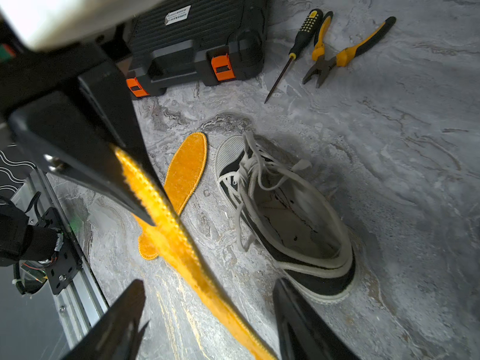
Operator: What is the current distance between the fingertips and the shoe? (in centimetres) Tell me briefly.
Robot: Looks like 20.6 centimeters.
